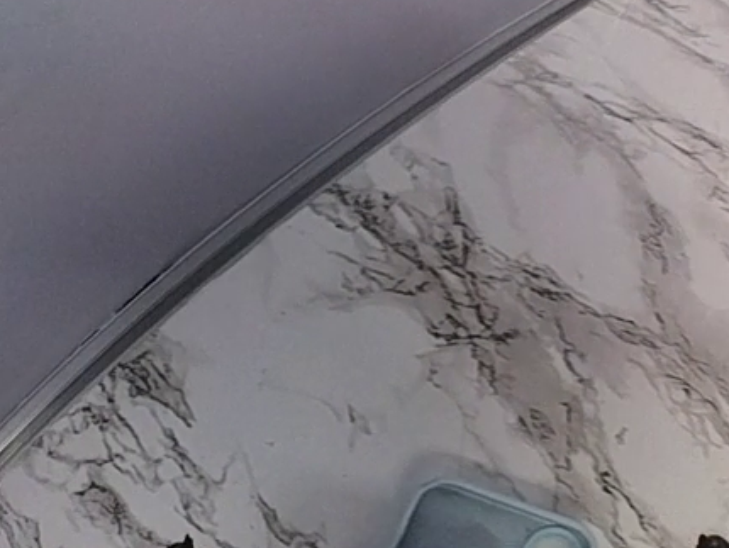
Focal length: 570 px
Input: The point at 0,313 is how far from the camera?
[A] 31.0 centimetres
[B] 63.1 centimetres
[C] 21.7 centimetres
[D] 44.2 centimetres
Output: C
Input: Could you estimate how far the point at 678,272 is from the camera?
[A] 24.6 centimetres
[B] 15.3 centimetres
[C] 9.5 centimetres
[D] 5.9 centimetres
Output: A
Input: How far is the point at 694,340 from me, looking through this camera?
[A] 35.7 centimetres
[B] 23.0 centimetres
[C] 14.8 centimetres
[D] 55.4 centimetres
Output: B
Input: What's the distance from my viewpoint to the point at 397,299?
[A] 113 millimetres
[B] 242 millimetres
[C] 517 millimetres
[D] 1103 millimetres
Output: B
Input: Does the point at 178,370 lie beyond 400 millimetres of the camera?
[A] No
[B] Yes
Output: A
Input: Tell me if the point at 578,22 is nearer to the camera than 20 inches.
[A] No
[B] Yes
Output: B
